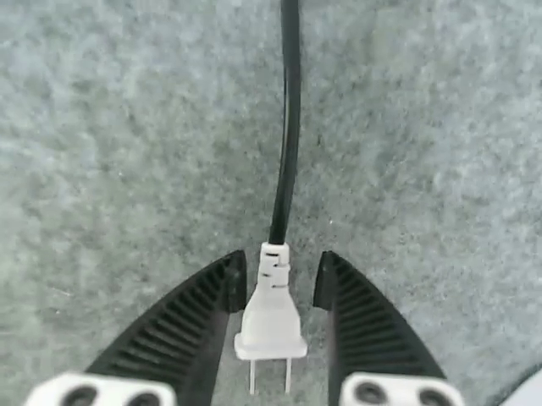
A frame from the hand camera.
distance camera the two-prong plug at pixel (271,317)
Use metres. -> 0.127 m.
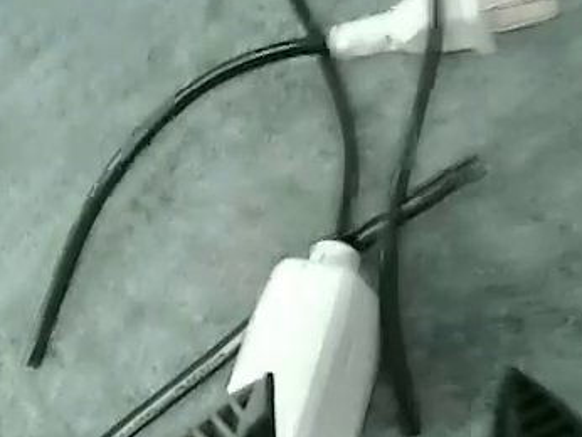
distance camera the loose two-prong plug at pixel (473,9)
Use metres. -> 0.179 m.
